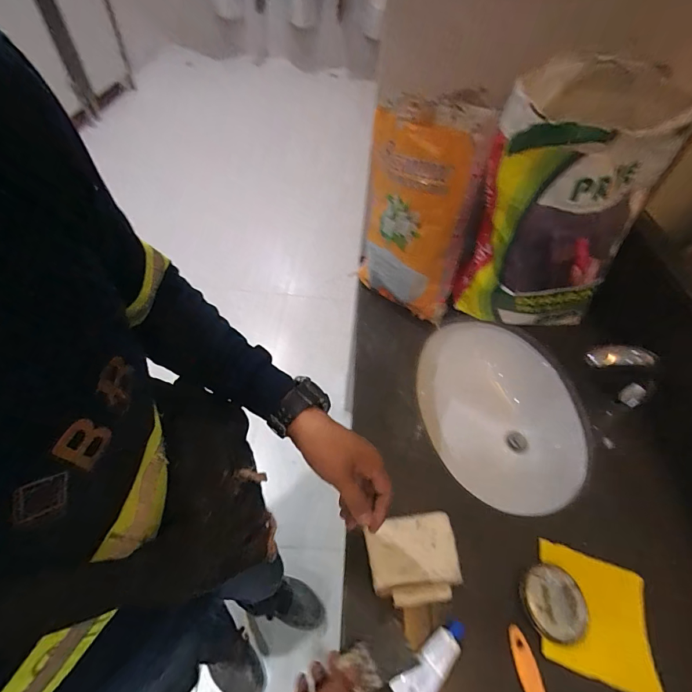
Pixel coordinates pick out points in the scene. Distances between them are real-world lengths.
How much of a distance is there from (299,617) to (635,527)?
3.036 ft

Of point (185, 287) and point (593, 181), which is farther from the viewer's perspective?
point (593, 181)

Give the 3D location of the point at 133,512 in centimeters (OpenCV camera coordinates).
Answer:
(-15.1, 12.0, 27.3)

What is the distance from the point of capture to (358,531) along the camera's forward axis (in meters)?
0.59

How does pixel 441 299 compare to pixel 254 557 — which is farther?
pixel 441 299

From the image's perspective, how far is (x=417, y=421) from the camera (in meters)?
0.67

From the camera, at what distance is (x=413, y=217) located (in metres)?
0.67

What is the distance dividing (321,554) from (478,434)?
0.73 m

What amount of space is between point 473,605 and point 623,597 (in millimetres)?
213

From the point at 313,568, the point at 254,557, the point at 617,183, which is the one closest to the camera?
the point at 254,557

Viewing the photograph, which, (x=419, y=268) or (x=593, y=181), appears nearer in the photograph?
(x=593, y=181)

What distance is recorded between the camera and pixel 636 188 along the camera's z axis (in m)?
0.60

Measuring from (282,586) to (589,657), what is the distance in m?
0.89

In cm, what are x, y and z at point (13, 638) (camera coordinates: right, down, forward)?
(-24.6, 21.9, 28.8)

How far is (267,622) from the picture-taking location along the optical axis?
3.763 feet

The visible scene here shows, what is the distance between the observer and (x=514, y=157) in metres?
0.56

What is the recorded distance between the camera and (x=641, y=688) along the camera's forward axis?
17.03 inches

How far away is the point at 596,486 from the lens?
691 millimetres

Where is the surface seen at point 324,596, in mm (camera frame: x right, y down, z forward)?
(-63, 804, 1175)

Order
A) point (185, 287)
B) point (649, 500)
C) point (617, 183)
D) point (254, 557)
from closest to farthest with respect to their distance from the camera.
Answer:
point (254, 557)
point (185, 287)
point (617, 183)
point (649, 500)

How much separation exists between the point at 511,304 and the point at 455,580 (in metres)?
0.53

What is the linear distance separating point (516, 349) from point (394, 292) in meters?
0.33

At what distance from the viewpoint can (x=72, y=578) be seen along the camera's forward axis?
32.0 centimetres
